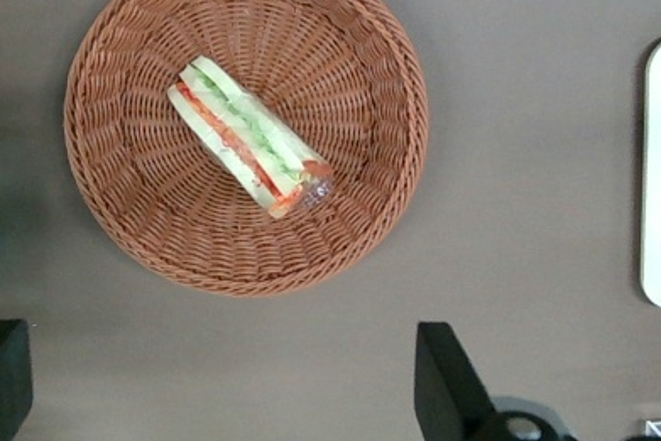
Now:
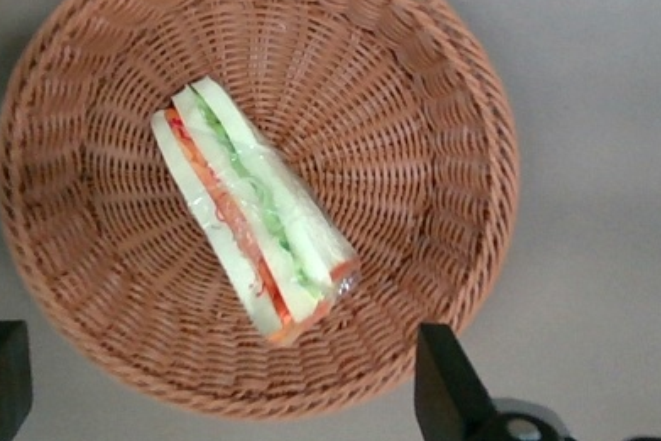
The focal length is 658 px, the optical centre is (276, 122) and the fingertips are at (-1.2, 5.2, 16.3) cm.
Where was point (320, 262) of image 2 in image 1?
[295, 157]
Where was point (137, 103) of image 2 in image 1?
[155, 84]
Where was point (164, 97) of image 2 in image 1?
[173, 75]
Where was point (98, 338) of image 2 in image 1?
[157, 254]
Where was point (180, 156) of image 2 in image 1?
[191, 111]
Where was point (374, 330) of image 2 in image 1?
[350, 216]
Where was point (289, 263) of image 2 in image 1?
[275, 162]
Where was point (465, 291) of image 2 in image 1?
[405, 172]
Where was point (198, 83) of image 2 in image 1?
[195, 61]
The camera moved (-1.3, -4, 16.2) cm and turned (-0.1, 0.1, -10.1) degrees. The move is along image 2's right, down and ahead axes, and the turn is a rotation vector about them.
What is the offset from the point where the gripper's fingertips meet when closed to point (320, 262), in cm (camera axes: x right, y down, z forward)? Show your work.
Same point in image 1: (295, 157)
Lens distortion: small
Corrected for the turn = (295, 157) rotated by (0.1, -0.1, 10.1) degrees = (288, 159)
Parallax in y = 159 - 262 = -103 px
Pixels from centre = 159 - 122 = 37 px
Depth = (focal length * move down - pixels from centre * move ahead) / parallax = (658 * (-4) - 37 * 16.2) / (-103) = (-2632 - 599.4) / (-103) = -3231.4 / (-103) = 31.4 cm
Right of the camera = (x - centre x) * depth / focal length = (320 - 276) * 31.4 / 658 = 2.1 cm
Down from the camera = (y - centre y) * depth / focal length = (262 - 122) * 31.4 / 658 = 6.7 cm
From the fingertips = (right, down, depth) - fingertips = (2.1, 6.7, 31.4) - (-1.2, 5.2, 16.3) = (3.3, 1.5, 15.1) cm
Between the fingers? no
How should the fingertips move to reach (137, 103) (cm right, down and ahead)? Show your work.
Same point in image 1: (155, 84)
Lens distortion: small
Corrected for the turn = (155, 84) rotated by (0.1, -0.1, 10.1) degrees = (162, 62)
Parallax in y = 62 - 103 = -41 px
Pixels from centre = 62 - 122 = -60 px
Depth = (focal length * move down - pixels from centre * move ahead) / parallax = (658 * (-4) - (-60) * 16.2) / (-41) = (-2632 - (-972)) / (-41) = -1660 / (-41) = 40.5 cm
Right of the camera = (x - centre x) * depth / focal length = (137 - 276) * 40.5 / 658 = -8.6 cm
Down from the camera = (y - centre y) * depth / focal length = (103 - 122) * 40.5 / 658 = -1.2 cm
From the fingertips = (right, down, depth) - fingertips = (-8.6, -1.2, 40.5) - (-1.2, 5.2, 16.3) = (-7.4, -6.4, 24.2) cm
Between the fingers? no
